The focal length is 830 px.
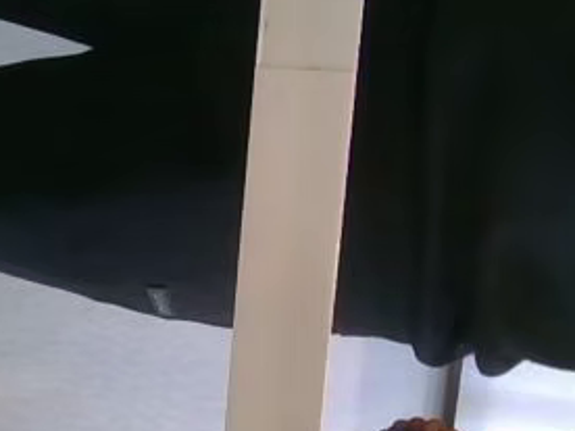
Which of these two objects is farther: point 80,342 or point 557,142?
point 80,342

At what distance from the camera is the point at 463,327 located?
605 millimetres

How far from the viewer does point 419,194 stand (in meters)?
0.568

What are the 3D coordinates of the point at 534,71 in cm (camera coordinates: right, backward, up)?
(15.0, -53.8, 8.7)

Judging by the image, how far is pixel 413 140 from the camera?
56.6 centimetres

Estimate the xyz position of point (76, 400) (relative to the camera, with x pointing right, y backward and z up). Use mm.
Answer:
(-334, -1252, -292)

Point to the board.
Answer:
[282, 211]

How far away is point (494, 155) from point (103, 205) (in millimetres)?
274

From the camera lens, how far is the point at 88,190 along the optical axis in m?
0.605

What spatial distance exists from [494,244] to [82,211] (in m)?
0.293

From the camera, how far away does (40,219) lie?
2.030 ft

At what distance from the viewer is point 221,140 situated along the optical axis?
0.587 meters

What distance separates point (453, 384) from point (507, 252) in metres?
0.690

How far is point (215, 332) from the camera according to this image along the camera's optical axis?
1232 mm

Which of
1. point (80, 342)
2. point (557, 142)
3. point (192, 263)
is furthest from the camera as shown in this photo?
point (80, 342)

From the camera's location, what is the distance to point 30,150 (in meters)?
0.619

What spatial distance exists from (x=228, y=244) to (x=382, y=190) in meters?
0.115

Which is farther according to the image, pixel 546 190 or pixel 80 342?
pixel 80 342
